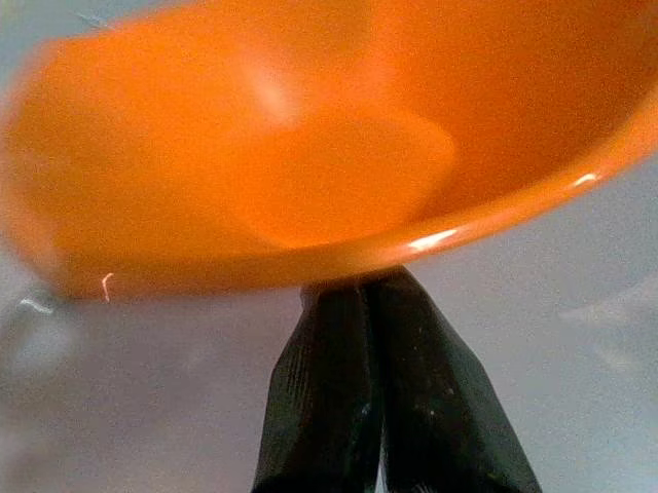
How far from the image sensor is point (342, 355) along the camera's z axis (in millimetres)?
62

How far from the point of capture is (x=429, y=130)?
140mm

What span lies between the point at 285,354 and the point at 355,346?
0.49 inches

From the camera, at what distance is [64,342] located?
0.144 meters

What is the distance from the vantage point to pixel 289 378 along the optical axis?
0.063 m

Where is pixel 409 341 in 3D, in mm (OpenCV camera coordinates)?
(12, 15, 64)

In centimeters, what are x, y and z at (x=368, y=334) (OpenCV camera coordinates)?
(0.6, 1.5, 6.7)

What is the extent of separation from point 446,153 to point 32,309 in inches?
6.22

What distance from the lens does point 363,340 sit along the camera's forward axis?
2.53 inches

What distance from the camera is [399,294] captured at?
0.233 ft

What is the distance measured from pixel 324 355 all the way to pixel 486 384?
0.084 ft

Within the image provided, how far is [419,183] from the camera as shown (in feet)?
0.425

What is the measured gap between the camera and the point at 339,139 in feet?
0.479

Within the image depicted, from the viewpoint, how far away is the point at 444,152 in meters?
0.134

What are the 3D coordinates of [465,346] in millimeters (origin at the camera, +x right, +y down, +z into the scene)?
(22, 17, 67)
